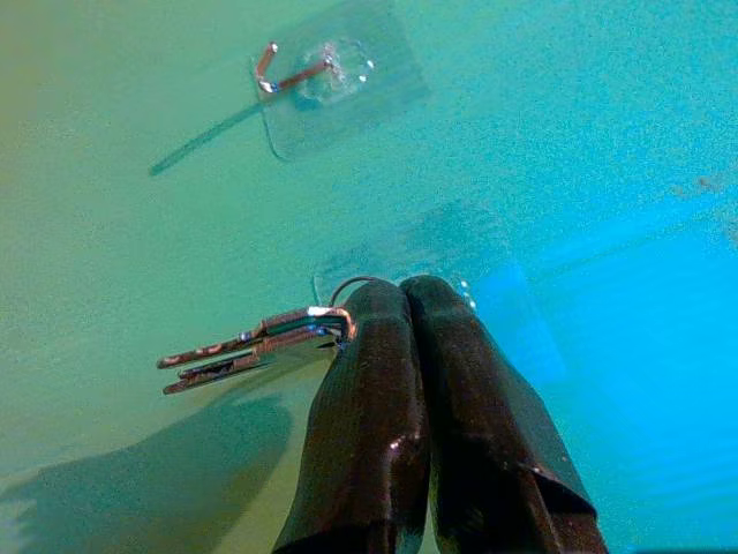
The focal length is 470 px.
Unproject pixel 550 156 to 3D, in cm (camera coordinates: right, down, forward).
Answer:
(5.5, -3.5, 14.1)

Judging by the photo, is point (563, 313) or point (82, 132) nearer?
point (563, 313)

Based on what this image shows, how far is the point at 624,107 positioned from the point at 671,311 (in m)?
0.061

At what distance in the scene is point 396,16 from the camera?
6.77 inches

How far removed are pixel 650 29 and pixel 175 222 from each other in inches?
6.84

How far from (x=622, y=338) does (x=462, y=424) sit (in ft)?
0.267

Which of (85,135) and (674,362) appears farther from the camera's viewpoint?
(85,135)

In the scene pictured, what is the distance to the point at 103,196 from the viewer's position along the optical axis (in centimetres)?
19.4

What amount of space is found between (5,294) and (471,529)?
0.686 ft

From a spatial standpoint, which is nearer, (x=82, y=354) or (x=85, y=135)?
(x=82, y=354)

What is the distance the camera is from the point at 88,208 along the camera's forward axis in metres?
0.195

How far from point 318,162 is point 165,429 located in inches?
4.04

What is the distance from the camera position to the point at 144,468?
0.466 feet

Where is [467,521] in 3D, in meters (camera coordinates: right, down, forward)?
(0.013, 0.034, 0.063)

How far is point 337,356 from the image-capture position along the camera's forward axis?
0.076 m

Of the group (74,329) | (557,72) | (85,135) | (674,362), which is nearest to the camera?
(674,362)

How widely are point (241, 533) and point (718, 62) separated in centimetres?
18.8

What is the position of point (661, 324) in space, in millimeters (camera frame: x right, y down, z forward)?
(76, 14, 121)

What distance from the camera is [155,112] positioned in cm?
19.9

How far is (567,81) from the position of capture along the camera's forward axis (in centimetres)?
14.5

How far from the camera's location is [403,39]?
16.9 cm

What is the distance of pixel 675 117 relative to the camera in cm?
13.3

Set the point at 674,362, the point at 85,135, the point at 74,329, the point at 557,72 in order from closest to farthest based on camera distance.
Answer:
the point at 674,362 → the point at 557,72 → the point at 74,329 → the point at 85,135
